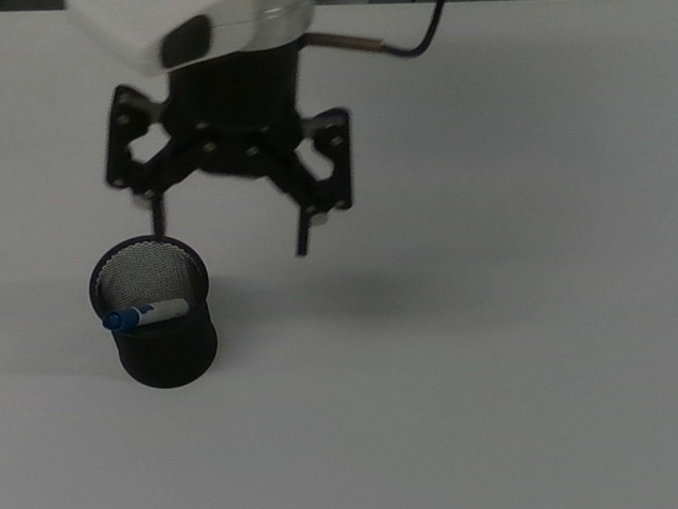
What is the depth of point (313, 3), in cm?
58.6
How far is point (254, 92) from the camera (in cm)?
60.1
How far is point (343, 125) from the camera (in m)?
0.655
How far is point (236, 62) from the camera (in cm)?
58.5
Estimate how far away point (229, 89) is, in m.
0.598
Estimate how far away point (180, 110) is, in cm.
63.8
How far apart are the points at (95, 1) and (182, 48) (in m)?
0.047
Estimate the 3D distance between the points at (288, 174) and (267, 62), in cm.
9.0
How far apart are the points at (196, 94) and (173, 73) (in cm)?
1.9
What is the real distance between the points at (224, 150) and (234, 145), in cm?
0.7
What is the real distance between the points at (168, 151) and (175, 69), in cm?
7.7
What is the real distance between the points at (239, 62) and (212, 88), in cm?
2.3
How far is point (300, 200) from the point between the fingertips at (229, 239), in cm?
6.7
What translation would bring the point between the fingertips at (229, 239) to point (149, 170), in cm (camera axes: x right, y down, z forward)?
-4.4, -3.7, -4.1
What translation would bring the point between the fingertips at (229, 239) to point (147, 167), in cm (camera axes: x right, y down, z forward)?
-4.5, -3.8, -4.1
